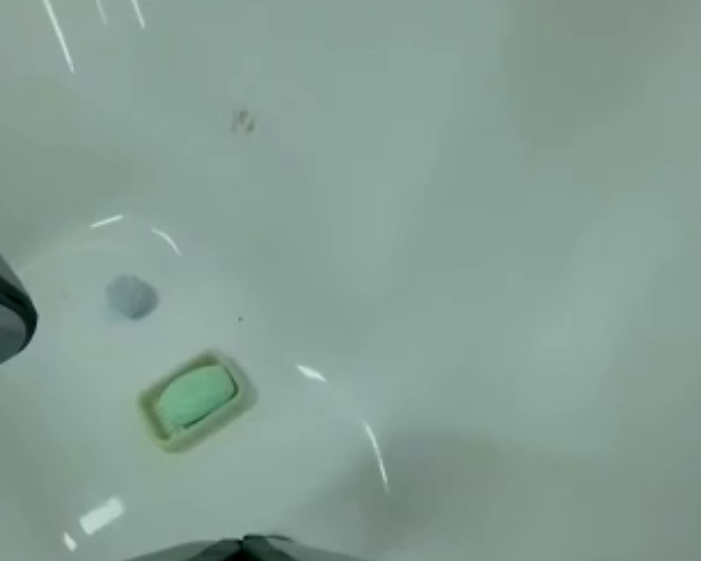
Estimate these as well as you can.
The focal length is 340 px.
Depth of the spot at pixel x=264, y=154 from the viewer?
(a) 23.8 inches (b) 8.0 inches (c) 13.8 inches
c
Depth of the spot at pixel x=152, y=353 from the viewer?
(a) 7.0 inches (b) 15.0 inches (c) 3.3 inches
b
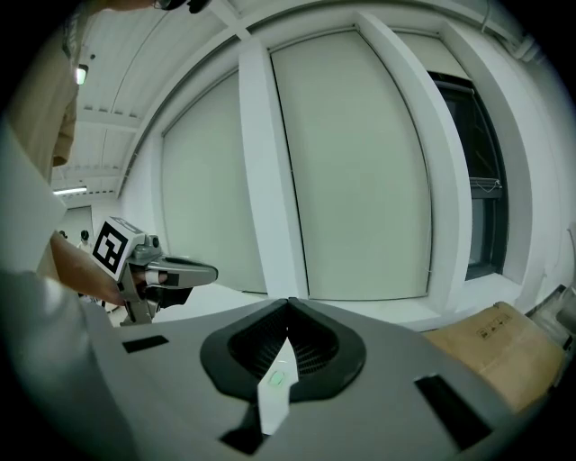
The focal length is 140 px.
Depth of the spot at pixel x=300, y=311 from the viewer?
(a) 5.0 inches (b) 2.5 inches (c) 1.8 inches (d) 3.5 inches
d
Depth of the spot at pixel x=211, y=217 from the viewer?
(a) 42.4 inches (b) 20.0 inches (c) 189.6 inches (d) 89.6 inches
a
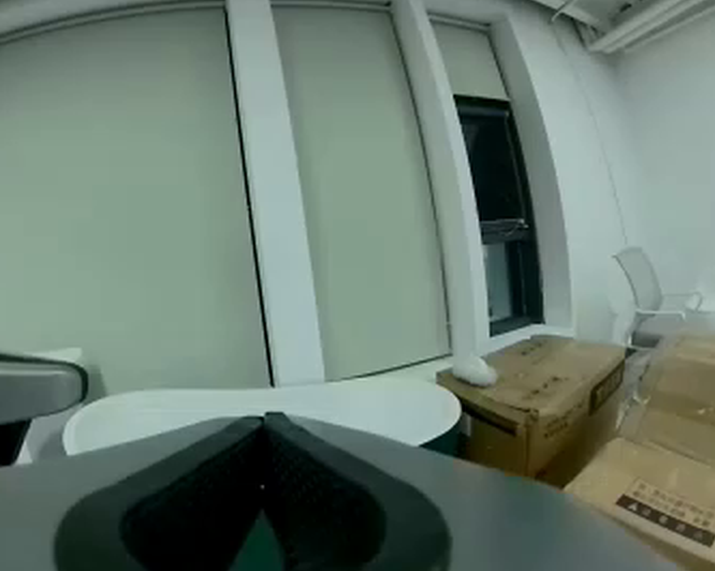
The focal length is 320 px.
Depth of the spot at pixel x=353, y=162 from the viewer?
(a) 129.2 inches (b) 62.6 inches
b
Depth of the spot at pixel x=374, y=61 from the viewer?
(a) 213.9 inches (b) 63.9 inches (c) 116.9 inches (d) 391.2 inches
b
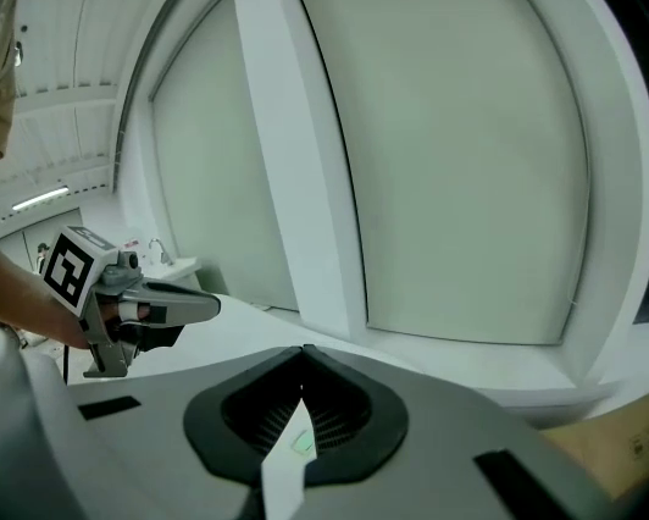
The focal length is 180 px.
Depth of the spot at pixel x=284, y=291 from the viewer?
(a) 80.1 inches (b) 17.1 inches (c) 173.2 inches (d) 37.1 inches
d
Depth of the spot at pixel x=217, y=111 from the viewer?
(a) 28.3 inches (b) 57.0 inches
a
